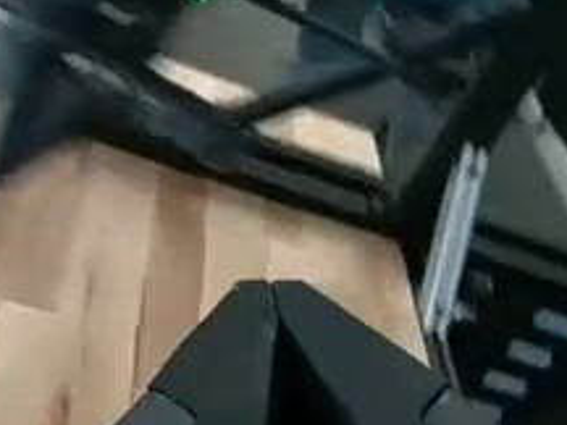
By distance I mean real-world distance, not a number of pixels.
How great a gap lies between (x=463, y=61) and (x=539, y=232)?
25.0 centimetres

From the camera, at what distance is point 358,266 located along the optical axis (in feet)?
2.365

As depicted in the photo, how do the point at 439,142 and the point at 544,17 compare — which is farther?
the point at 439,142

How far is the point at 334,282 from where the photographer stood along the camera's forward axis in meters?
0.691

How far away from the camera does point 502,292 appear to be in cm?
79.9

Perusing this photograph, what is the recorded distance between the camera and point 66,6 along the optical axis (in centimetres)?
33.8

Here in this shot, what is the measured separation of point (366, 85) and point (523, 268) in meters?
0.242

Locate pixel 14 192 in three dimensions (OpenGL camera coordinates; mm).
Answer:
(-196, 15, -604)

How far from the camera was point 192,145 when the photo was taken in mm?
387

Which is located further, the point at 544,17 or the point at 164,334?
the point at 544,17

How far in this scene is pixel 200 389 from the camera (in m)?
0.074

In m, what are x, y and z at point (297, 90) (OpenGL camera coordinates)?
(0.010, 0.098, -0.682)

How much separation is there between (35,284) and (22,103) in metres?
0.183

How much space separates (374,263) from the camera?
73.6 cm

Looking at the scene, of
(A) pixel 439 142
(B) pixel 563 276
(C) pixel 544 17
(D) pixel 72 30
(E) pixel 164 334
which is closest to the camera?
(D) pixel 72 30

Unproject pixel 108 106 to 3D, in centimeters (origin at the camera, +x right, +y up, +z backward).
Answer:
(-8.1, 4.9, -38.6)

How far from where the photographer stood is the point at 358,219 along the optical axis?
0.761m

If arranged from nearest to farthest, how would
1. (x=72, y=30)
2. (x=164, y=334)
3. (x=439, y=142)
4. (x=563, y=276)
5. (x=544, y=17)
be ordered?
1. (x=72, y=30)
2. (x=164, y=334)
3. (x=544, y=17)
4. (x=439, y=142)
5. (x=563, y=276)

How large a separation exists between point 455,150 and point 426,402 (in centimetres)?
65.9

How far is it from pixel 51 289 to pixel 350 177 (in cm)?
33.4

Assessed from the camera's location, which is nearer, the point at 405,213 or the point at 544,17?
the point at 544,17

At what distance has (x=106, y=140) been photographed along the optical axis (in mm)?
698
